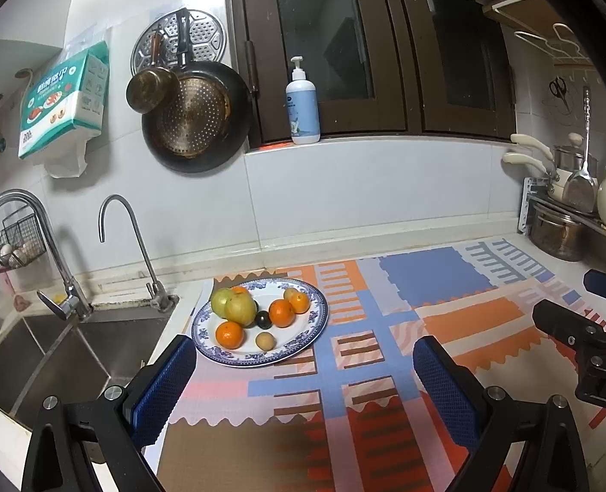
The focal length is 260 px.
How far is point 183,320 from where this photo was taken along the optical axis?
1.408 feet

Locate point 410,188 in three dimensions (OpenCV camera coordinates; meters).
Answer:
(0.235, -0.129, 0.540)

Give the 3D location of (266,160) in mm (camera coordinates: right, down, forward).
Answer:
(-71, -167, 496)

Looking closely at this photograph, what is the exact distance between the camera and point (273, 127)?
534 mm

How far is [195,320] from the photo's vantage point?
0.40 meters

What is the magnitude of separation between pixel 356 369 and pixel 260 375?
12.0 centimetres

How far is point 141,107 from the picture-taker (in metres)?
0.35

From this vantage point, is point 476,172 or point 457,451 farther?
point 476,172

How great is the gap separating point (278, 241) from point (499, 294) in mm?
456

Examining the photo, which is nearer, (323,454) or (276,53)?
(323,454)

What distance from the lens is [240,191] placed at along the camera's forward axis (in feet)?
1.70

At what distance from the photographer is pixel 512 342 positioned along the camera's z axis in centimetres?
26.7

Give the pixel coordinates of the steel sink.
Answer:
(71, 349)

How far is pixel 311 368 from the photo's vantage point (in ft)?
1.00

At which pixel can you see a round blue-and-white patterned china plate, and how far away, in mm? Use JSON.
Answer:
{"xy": [314, 325], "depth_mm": 364}

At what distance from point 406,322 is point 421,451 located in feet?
0.67

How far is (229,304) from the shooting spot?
1.208ft

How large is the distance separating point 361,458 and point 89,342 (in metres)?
0.56

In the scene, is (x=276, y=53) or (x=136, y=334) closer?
(x=136, y=334)
